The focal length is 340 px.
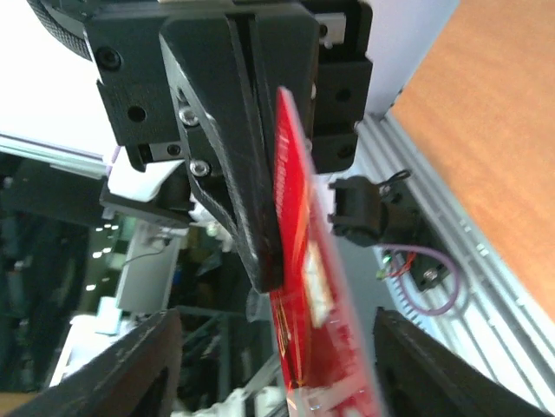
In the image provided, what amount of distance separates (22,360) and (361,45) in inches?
187.95

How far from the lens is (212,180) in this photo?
0.409 ft

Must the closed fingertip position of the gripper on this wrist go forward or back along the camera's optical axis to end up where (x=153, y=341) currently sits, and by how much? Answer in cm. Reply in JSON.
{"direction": "back", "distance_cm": 1.7}

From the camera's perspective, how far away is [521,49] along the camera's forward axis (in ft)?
1.378

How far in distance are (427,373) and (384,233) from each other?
1.445ft

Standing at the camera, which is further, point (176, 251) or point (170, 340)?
point (176, 251)

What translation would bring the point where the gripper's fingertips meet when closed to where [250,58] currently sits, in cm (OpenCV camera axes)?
(-0.8, -7.6, 0.2)

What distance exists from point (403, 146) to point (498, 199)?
0.718 ft

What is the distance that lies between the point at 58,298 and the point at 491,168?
4.388 meters

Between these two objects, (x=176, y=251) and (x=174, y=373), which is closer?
(x=174, y=373)

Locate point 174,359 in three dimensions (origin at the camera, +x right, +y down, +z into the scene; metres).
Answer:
(-0.028, 0.043, 0.096)

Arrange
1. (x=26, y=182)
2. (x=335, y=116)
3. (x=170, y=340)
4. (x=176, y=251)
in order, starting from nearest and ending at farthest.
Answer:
1. (x=170, y=340)
2. (x=335, y=116)
3. (x=26, y=182)
4. (x=176, y=251)

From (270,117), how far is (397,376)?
71 mm

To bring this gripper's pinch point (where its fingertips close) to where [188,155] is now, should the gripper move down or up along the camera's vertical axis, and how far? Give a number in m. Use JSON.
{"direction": "up", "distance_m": 0.052}

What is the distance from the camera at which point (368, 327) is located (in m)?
0.575

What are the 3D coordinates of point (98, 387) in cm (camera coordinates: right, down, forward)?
(-3.0, 3.1, 5.8)

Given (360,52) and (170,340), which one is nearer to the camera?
(170,340)

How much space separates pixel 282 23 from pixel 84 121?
0.695 meters

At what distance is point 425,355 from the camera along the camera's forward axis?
0.067 m

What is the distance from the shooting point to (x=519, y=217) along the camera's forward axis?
0.377 metres

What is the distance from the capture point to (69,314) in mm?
3742

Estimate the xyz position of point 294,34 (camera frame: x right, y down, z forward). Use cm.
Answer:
(0.6, -5.0, 9.8)

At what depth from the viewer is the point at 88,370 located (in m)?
0.061

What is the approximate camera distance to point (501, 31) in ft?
1.488

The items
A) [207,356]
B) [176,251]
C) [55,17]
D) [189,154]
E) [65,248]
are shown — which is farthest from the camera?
[65,248]

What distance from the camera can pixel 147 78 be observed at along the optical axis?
0.377ft

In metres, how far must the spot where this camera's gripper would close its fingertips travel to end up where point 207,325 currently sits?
3.665
